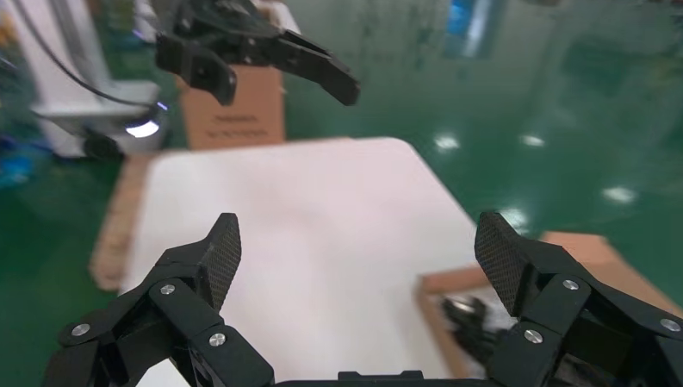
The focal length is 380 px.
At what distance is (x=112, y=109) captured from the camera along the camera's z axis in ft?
3.868

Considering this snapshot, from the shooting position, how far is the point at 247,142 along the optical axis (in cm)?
111.6

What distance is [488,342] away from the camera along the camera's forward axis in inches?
18.81

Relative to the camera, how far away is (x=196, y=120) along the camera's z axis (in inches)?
40.91

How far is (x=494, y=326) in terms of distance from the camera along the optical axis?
0.501m

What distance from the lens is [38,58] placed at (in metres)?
1.044

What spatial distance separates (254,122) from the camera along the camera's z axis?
42.58 inches

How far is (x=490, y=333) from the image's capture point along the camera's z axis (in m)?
0.490

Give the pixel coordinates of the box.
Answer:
[451, 280]
